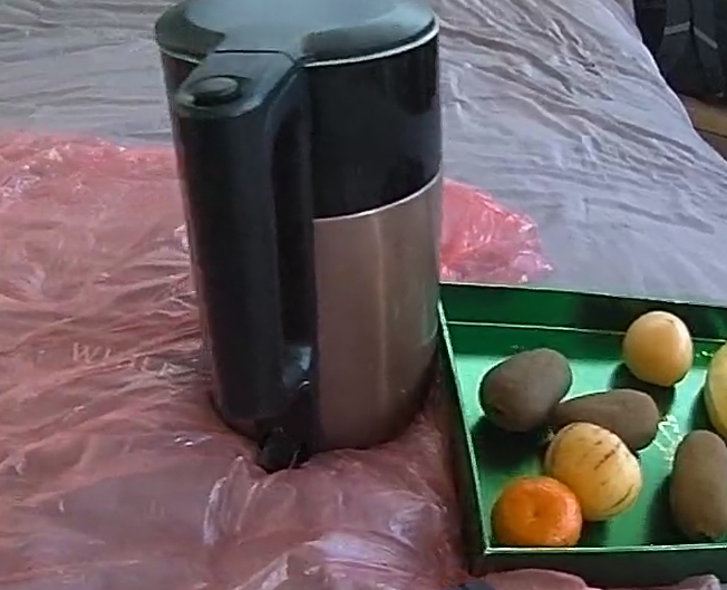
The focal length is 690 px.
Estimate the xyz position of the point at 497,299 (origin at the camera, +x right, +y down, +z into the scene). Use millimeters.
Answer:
(94, 1, 475)

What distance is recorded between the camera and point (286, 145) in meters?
0.261

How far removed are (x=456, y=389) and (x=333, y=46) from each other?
19.8 centimetres

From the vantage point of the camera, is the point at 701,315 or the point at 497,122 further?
the point at 497,122

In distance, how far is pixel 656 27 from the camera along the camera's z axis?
1581 mm

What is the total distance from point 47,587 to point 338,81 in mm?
250

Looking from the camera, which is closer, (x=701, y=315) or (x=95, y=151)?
(x=701, y=315)

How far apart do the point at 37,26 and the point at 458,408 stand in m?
1.331

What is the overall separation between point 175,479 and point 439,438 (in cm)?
14.9

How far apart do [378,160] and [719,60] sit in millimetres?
1708

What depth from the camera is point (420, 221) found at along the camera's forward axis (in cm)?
32.8

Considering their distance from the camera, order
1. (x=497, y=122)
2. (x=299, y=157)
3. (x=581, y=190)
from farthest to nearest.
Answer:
(x=497, y=122)
(x=581, y=190)
(x=299, y=157)

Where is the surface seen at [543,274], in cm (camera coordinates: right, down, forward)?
(14.3, -1.9, 53.1)

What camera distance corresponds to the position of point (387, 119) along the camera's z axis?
0.922 ft

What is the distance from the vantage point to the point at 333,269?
0.312 meters

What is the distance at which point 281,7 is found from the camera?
0.287 meters

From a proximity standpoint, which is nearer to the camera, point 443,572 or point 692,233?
point 443,572

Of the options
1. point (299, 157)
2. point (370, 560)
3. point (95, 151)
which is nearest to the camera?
point (299, 157)

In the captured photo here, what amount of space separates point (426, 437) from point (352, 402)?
51 mm

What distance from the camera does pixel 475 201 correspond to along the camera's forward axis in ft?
1.666

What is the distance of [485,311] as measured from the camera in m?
0.478

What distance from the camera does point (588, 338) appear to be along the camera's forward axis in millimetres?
481

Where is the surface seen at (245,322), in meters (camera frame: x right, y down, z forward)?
(-0.044, 0.011, 0.258)
